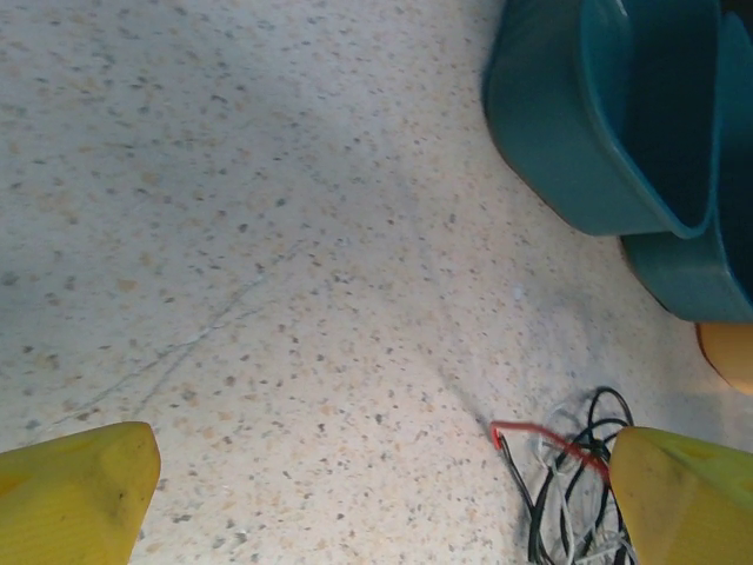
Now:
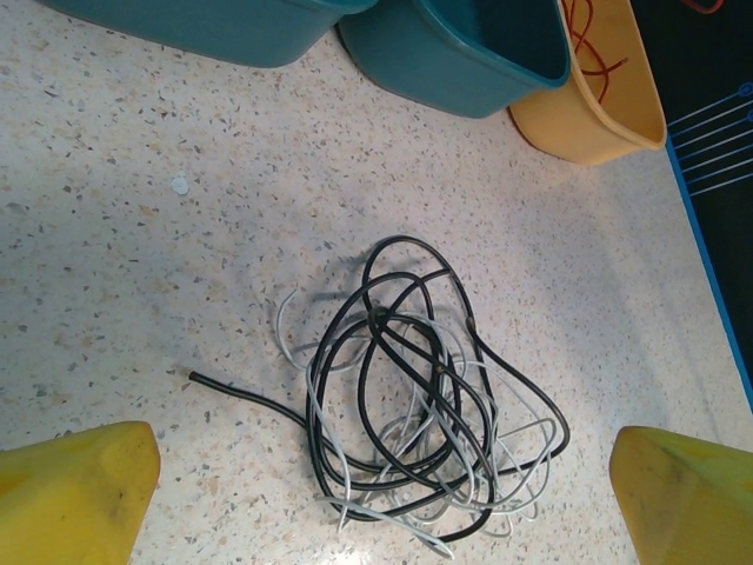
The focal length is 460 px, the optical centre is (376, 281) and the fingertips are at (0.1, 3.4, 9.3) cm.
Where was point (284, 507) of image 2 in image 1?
[497, 558]
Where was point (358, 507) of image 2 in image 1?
out of view
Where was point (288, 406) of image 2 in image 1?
[521, 483]
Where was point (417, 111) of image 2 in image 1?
[644, 296]
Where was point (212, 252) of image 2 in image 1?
[519, 348]
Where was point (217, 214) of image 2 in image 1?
[528, 322]
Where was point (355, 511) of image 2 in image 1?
out of view
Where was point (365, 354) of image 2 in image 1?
[572, 470]
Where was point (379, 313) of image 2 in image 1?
[596, 448]
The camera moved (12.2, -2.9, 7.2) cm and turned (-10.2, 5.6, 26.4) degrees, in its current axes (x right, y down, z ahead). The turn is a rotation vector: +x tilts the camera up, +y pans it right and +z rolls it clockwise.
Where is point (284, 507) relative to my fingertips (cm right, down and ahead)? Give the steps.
Match in image 1: (497, 558)
Lens distortion: small
Corrected for the turn = (497, 558) rotated by (10.2, -5.6, -26.4) degrees = (526, 390)
Parallax in x = 526 − 284 = 242 px
Pixels from centre = 526 − 376 = 150 px
Depth = (focal length × move right − pixels from centre × move ahead) ÷ parallax = (460 × 12.2 − 150 × 7.2) ÷ 242 = (5612 − 1080) ÷ 242 = 4532 ÷ 242 = 18.7 cm
Right of the camera = (x − centre x) × depth ÷ focal length = (284 − 376) × 18.7 ÷ 460 = -3.7 cm
Down from the camera = (y − centre y) × depth ÷ focal length = (507 − 281) × 18.7 ÷ 460 = 9.2 cm
From the fingertips = (right, down, depth) − fingertips = (-3.7, 9.2, 18.7) − (0.1, 3.4, 9.3) = (-3.8, 5.8, 9.4) cm
Between the fingers? no
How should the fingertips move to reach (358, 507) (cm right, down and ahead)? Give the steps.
Match in image 1: out of view, so can't triangulate
Depth by eye ≈ 18.4 cm
Right of the camera = (x − centre x) × depth ÷ focal length = (358 − 376) × 18.4 ÷ 460 = -0.7 cm
Down from the camera = (y − centre y) × depth ÷ focal length = (507 − 281) × 18.4 ÷ 460 = 9.0 cm
From the fingertips = (right, down, depth) − fingertips = (-0.7, 9.0, 18.4) − (0.1, 3.4, 9.3) = (-0.8, 5.6, 9.1) cm
Between the fingers? no
